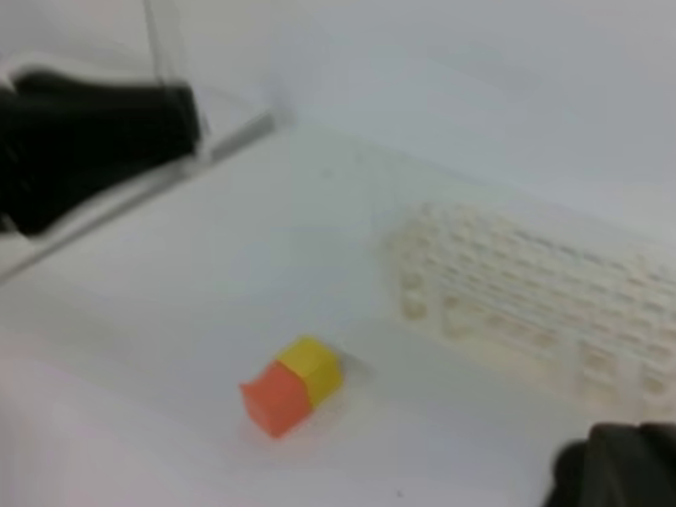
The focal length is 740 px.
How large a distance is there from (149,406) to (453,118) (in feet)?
1.387

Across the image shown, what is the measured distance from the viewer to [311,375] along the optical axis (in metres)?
0.525

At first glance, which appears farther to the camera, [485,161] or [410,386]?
[485,161]

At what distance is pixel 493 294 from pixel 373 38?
1.211 feet

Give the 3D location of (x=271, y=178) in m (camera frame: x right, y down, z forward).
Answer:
(-0.071, -0.080, 0.805)

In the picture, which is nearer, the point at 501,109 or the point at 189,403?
the point at 189,403

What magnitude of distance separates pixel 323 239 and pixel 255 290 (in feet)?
0.297

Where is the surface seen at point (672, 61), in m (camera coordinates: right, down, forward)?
(0.249, -0.142, 0.568)

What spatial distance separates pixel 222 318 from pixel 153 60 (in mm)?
554

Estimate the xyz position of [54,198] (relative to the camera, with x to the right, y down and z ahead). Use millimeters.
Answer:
(-115, -22, 306)

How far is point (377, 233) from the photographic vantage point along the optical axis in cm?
70.5

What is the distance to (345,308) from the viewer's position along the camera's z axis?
625mm

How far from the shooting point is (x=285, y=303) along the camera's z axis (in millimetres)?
638

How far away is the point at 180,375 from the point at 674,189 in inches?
17.00

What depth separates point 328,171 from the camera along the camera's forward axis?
31.68 inches

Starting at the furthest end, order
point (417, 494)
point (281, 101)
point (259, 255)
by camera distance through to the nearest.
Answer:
point (281, 101) > point (259, 255) > point (417, 494)

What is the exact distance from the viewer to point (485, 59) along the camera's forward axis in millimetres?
709

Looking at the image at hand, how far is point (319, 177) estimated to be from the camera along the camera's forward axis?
0.799 m

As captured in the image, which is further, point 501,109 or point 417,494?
point 501,109

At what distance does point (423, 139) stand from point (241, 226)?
22.7 cm

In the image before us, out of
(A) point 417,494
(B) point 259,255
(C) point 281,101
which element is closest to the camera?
(A) point 417,494

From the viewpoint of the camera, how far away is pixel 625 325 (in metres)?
0.488

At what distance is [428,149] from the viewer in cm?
81.6
